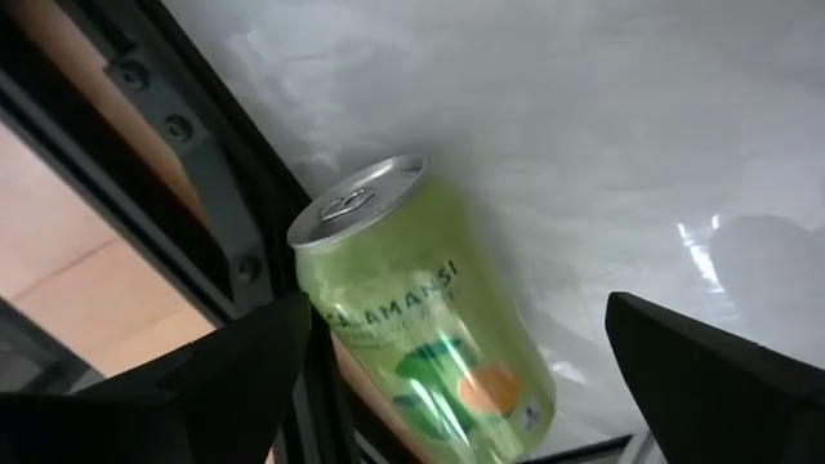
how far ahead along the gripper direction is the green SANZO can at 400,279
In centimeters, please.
2 centimeters
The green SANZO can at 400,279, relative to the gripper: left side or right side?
Left
